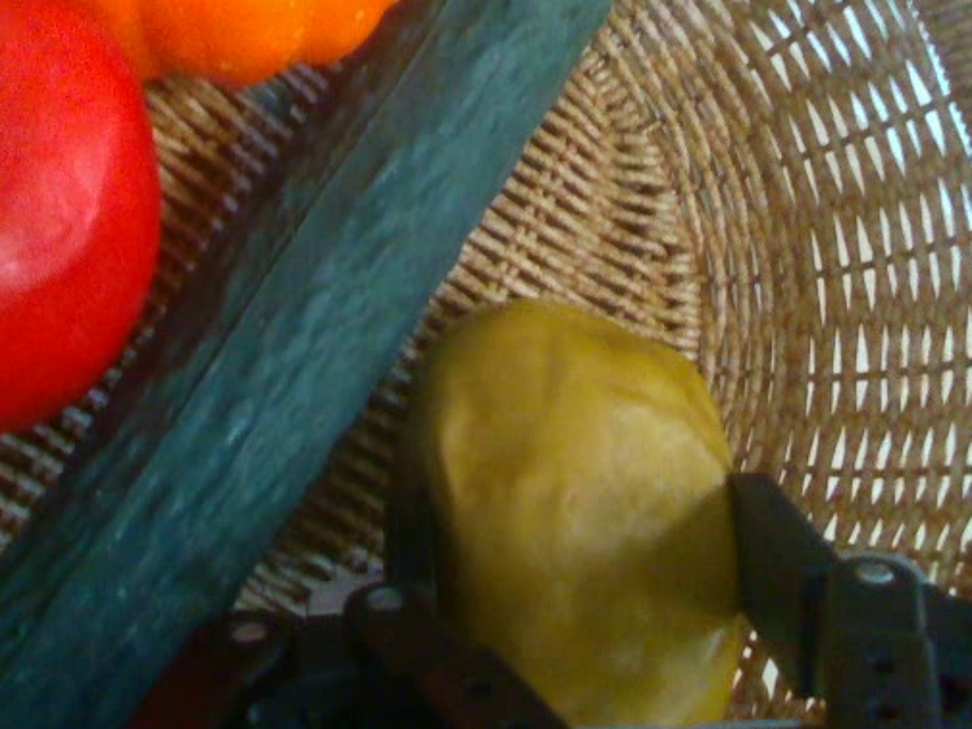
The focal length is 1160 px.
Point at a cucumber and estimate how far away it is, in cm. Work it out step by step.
Position in the image: (297, 312)
Edge pixels: (172, 309), (343, 430)
Size in the image = sqrt((343 - 172)^2 + (430 - 309)^2) = 209 px
Actual size ≈ 3.5 cm
Depth = focal length * actual size / size in the image = 1160 * 3.5 / 209 = 19.4 cm
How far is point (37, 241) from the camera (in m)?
0.167
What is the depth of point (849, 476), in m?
0.234
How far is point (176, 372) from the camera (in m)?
0.186
